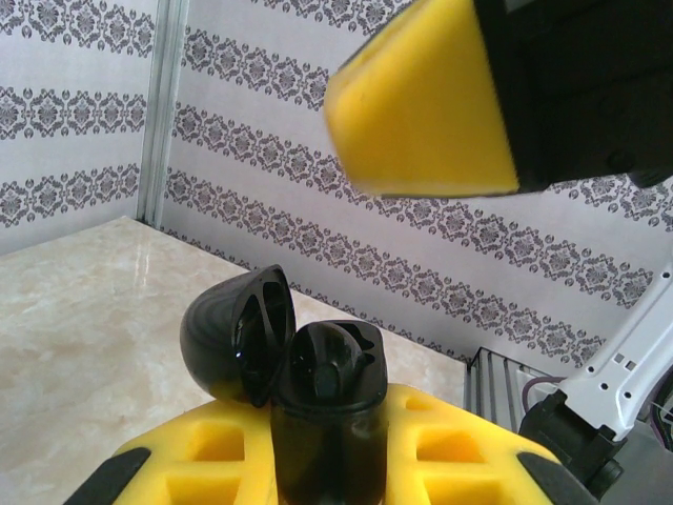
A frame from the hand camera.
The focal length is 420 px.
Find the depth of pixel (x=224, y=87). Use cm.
Approximately 75.9 centimetres.
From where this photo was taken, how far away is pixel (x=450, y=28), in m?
Pixel (x=450, y=28) sits about 0.089 metres away.
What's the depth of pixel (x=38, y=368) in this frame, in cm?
Close to 44.9 centimetres.
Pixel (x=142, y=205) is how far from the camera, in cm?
It's 87.0 centimetres away.
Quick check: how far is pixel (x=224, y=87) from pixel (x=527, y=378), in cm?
They're about 74.7 centimetres apart.
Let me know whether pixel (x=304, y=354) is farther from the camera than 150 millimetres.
No.
